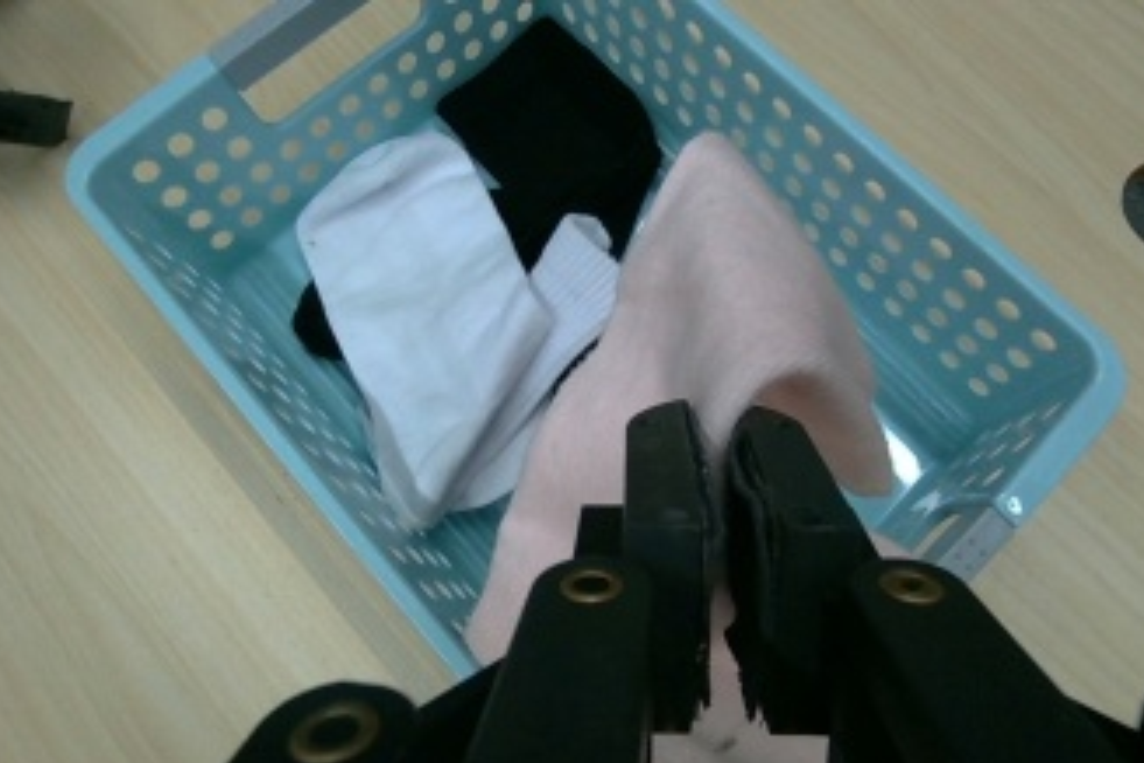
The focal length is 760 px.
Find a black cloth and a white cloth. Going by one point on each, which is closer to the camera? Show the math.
Black cloth: at (561, 120), depth ~ 34.0 cm
White cloth: at (428, 299), depth ~ 30.2 cm
Depths: 30.2 < 34.0
Answer: white cloth
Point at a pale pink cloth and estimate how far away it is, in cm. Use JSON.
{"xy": [722, 334], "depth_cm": 11.2}
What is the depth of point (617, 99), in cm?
33.7
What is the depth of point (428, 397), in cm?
28.4
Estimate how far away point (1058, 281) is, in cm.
32.9
